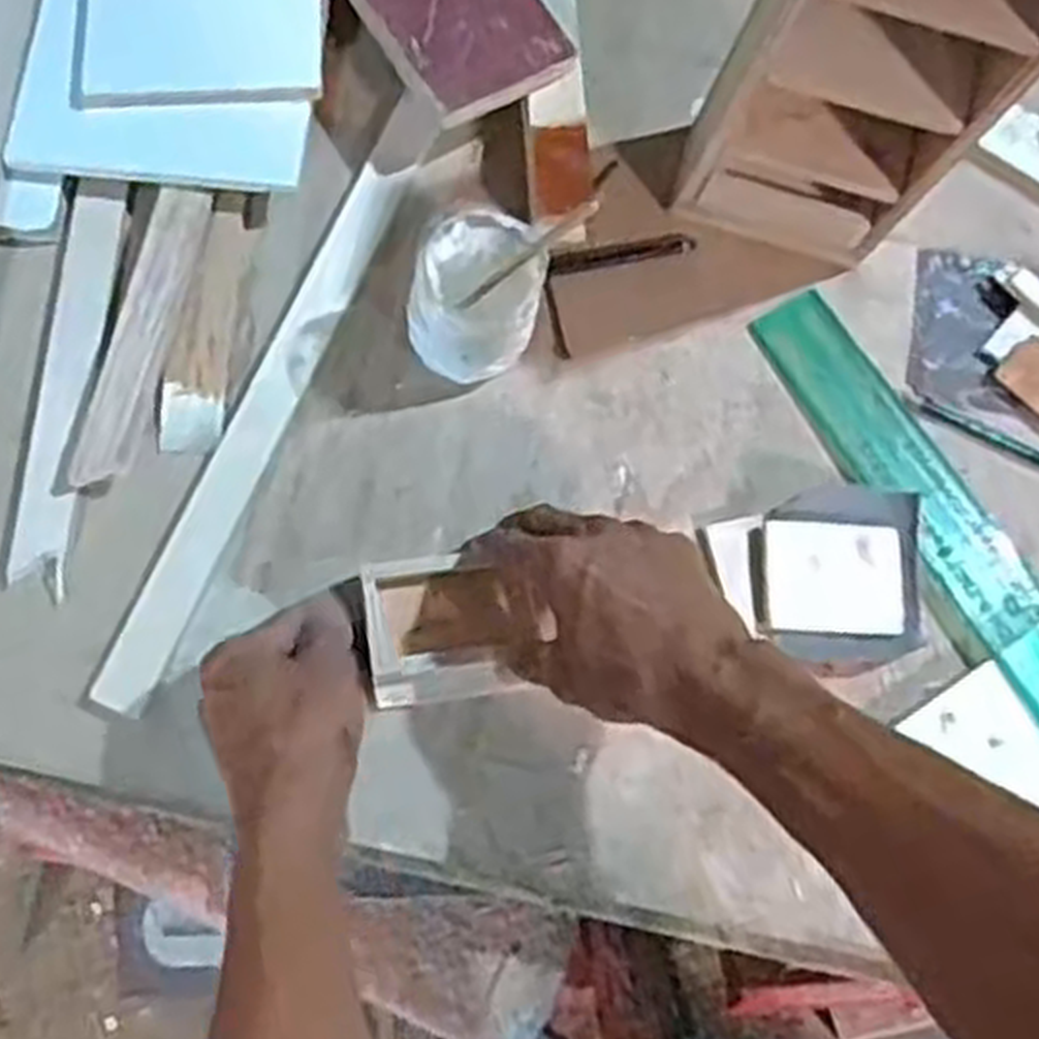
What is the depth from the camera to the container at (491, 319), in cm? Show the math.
Opposite edges: (473, 206), (473, 385)
True span across the line of sight ≈ 9.3 cm
Span in the image = 385 − 206 = 179 px
Focal length ≈ 1200 px
Distance from the camera = focal length × true span ÷ span in the image = 1200 × 9.3 ÷ 179 = 62.3 cm
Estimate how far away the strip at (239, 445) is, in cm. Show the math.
Opposite edges: (381, 175), (110, 712)
True span across the line of sight ≈ 31.6 cm
Span in the image = √((381 − 110)² + (712 − 175)²) = 602 px
Distance from the camera = focal length × true span ÷ span in the image = 1200 × 31.6 ÷ 602 = 63.0 cm
